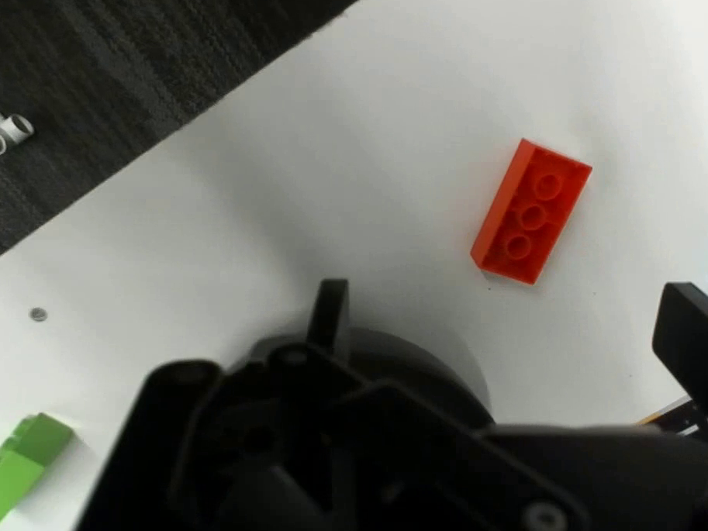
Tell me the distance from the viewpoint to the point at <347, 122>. 10.9 in
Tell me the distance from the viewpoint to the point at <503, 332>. 12.5 in
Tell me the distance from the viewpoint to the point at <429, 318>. 12.4 in
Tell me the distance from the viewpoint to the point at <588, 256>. 11.9 in
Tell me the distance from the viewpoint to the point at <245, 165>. 11.1 in
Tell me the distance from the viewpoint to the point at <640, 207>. 11.5 in
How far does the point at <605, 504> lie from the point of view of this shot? 3.0 in
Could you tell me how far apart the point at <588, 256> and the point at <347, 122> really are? 5.8 in
